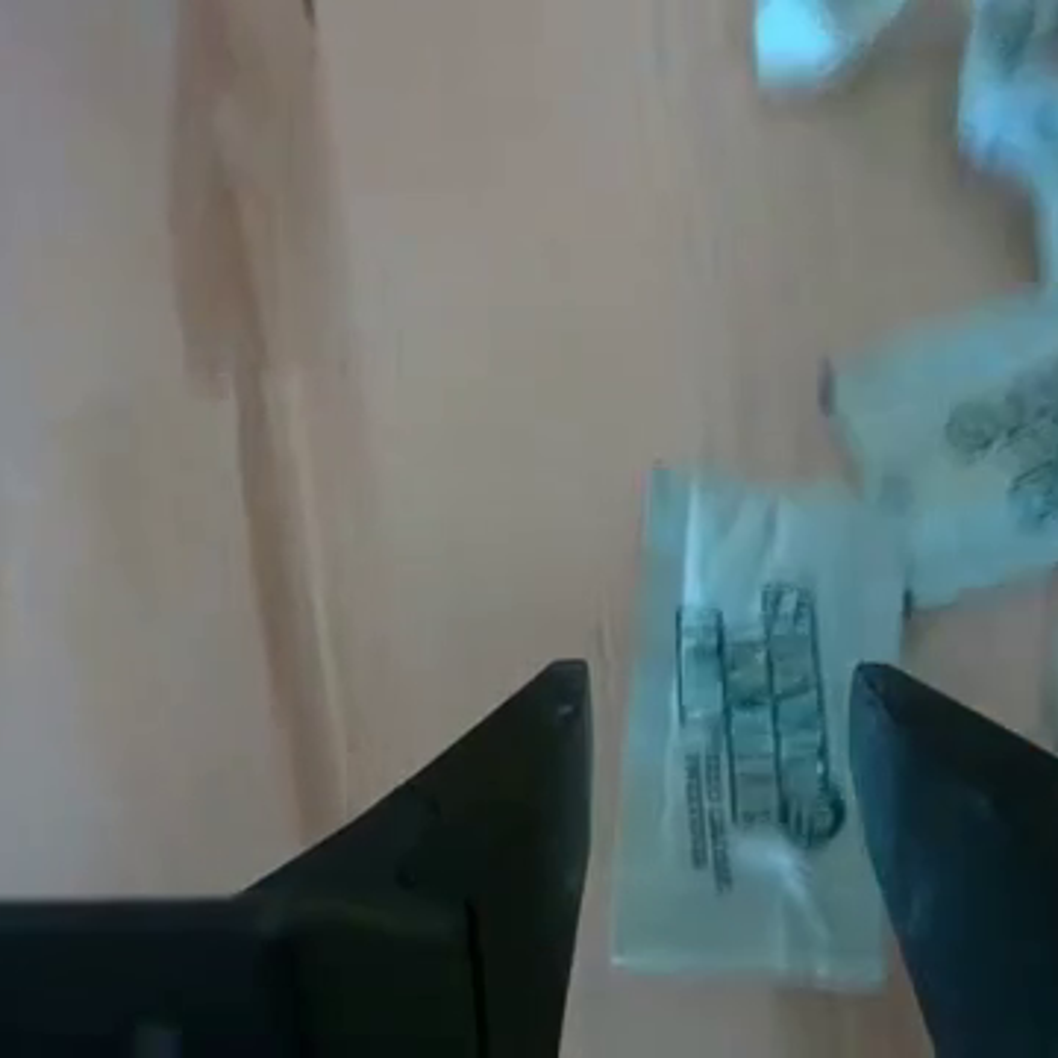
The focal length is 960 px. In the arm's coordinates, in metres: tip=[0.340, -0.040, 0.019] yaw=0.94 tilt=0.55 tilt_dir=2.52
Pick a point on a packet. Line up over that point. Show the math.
Packet: pixel (750, 897)
Where the gripper would land: (717, 706)
Offset right in the image ≈ 0.004 m
Offset up in the image ≈ -0.023 m
Image right, in the arm's axes = (cos(yaw), sin(yaw)) = (cos(0.94), sin(0.94)) = (0.590, 0.808)
Image up, in the arm's axes = (-sin(yaw), cos(yaw)) = (-0.808, 0.590)
Move = offset right × image right + offset up × image up = 0.004 × (0.590, 0.808) + (-0.023) × (-0.808, 0.590) = (0.021, -0.010) m
Goal = tip + move = (0.340, -0.040) + (0.021, -0.010) = (0.361, -0.050) m
Length of the move = √(0.021² + (-0.010)²) = 0.023 m
Lined up before the move (within 0.02 m)? 0.023 ≥ 0.02, so no
